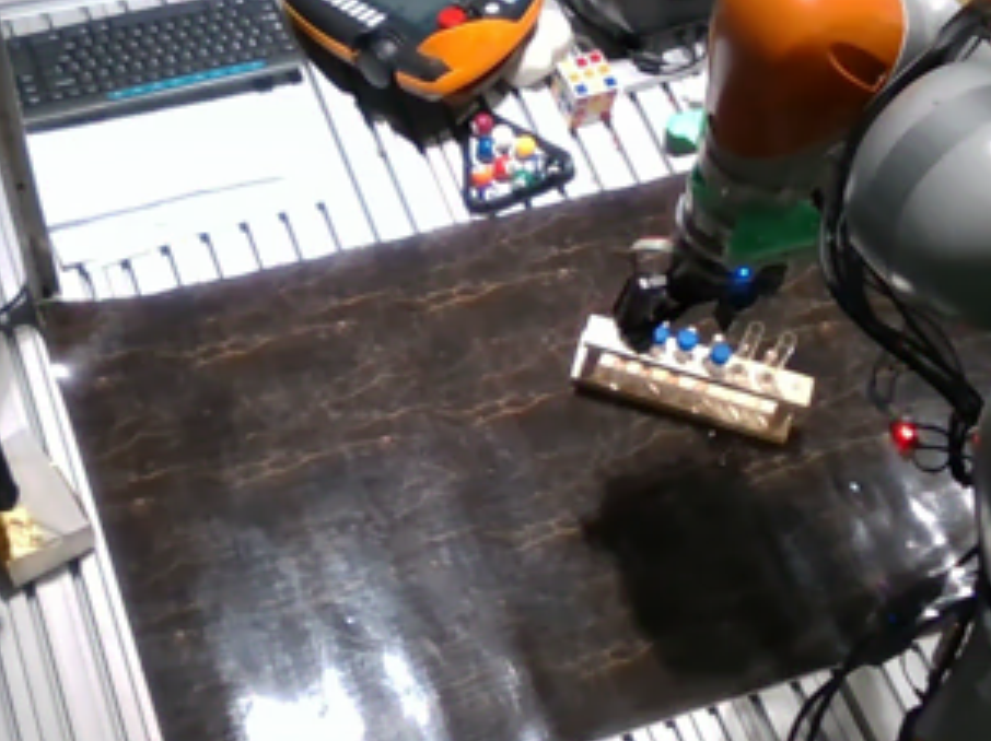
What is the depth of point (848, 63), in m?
0.961
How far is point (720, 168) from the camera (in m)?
1.090
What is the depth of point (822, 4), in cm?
94.2
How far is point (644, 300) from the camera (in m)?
1.236
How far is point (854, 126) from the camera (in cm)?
100.9
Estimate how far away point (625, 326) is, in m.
1.267
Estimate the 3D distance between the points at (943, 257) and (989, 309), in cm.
4.2
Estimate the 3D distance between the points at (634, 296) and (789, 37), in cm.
32.3
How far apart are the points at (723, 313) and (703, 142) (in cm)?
26.8
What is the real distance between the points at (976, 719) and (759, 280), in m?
0.524
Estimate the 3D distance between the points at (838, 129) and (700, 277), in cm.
22.0
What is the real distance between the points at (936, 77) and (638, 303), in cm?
39.1
